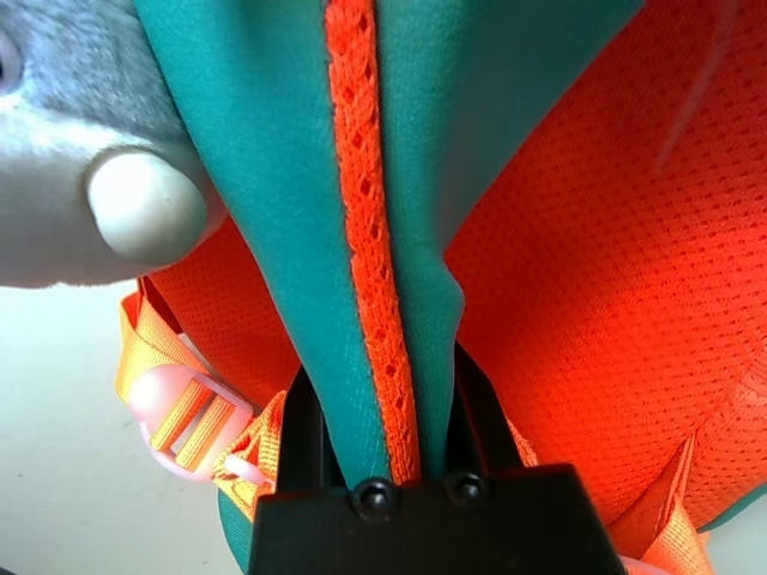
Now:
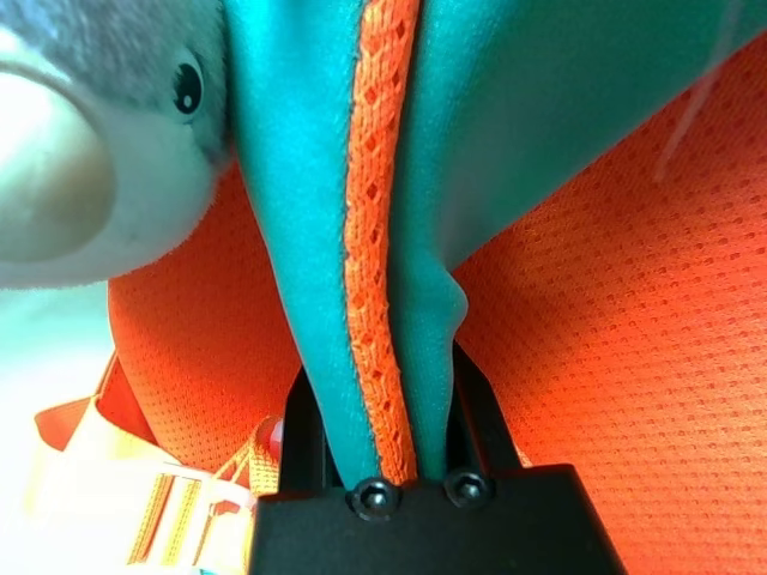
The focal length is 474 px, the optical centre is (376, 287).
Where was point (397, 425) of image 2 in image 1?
moved
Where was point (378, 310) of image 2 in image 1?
moved
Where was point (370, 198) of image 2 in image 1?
moved
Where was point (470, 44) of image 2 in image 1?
moved
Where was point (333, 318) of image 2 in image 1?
moved
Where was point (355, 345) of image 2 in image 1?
moved
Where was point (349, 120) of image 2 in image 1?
moved
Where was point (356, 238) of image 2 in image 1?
moved
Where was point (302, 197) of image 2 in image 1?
moved
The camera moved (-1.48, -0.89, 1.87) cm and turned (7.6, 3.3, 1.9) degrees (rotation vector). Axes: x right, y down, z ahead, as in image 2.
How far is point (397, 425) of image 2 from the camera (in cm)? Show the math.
Match in image 1: it moved, so can't triangulate
Estimated depth ~ 7.8 cm
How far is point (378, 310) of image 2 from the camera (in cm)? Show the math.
Match in image 1: it moved, so can't triangulate
Estimated depth ~ 7.1 cm
